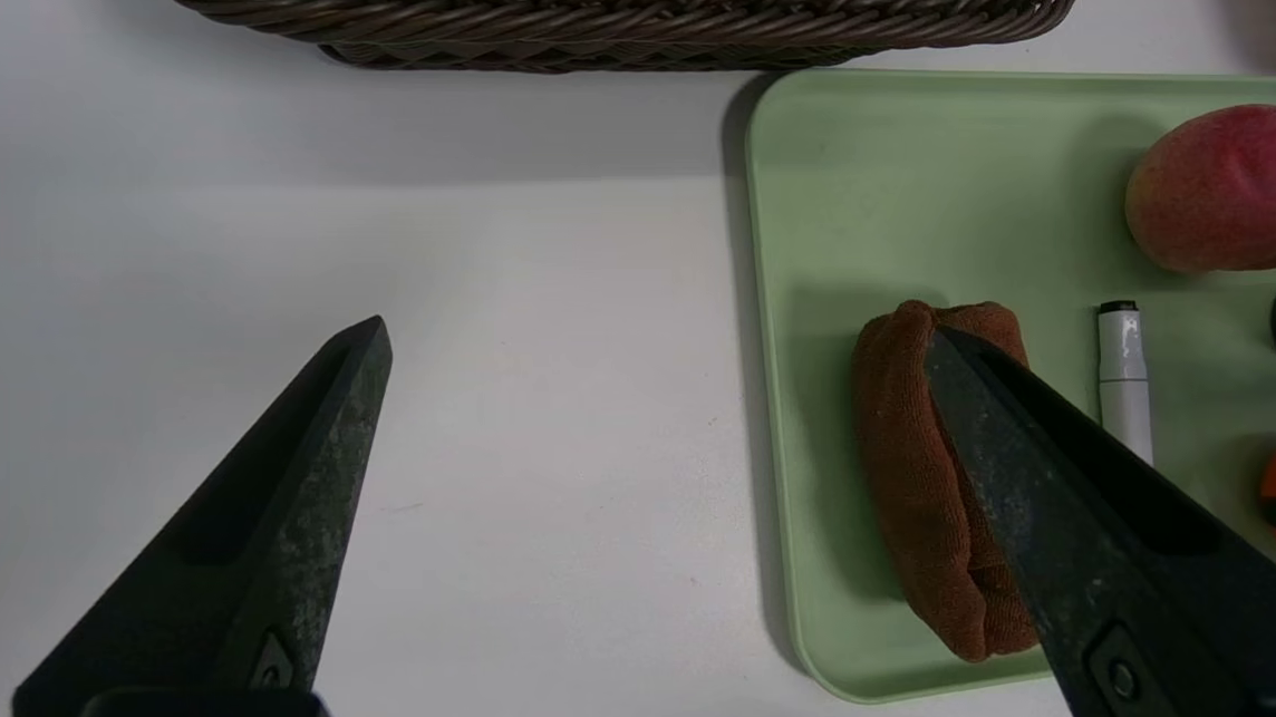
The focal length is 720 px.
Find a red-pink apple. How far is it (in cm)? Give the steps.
Pixel: (1220, 186)
Edges: (1220, 109), (1220, 270)
Size in the image = 270 − 109 = 161 px
Physical size ≈ 6.7 cm
Distance from the camera = focal length × physical size ÷ size in the image = 720 × 6.7 ÷ 161 = 30.0 cm
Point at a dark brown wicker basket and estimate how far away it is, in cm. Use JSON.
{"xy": [611, 12], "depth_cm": 20.6}
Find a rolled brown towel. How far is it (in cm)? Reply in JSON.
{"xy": [926, 476], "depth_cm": 25.6}
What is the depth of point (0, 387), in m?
0.259
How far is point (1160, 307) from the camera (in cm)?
34.3
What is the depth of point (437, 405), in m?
0.284
